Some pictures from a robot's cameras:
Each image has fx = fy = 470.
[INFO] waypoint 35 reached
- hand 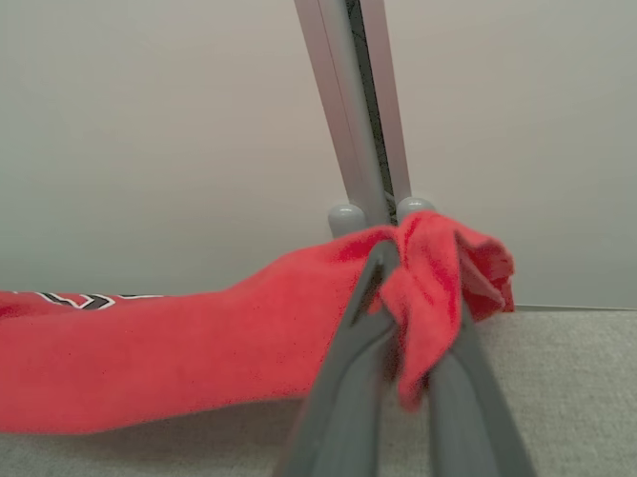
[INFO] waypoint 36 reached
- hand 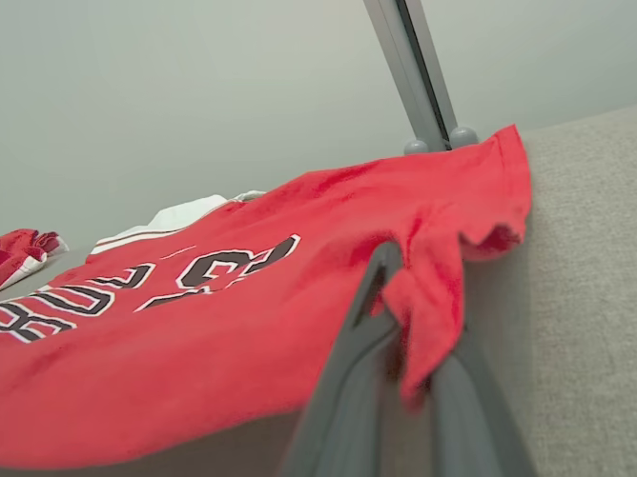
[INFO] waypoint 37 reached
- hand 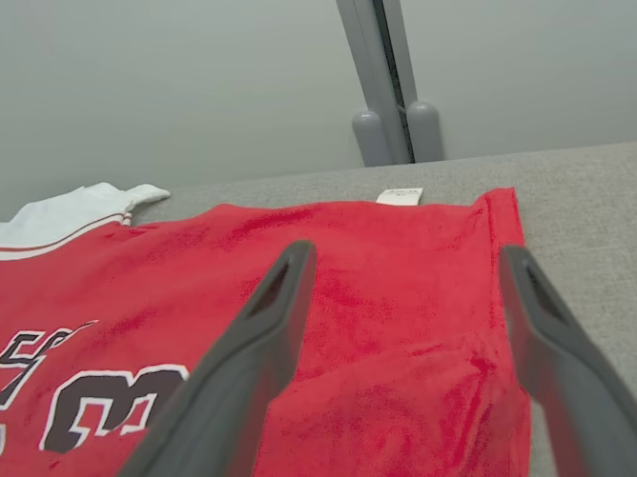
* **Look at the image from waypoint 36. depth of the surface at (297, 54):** 25 in
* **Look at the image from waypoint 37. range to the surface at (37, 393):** 9 in
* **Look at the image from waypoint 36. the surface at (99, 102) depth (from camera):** 31 in
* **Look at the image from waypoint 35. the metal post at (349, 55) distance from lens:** 15 in
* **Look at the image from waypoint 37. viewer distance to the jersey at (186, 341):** 9 in
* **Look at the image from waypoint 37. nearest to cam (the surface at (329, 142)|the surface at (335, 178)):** the surface at (335, 178)
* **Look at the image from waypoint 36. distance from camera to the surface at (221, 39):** 26 in
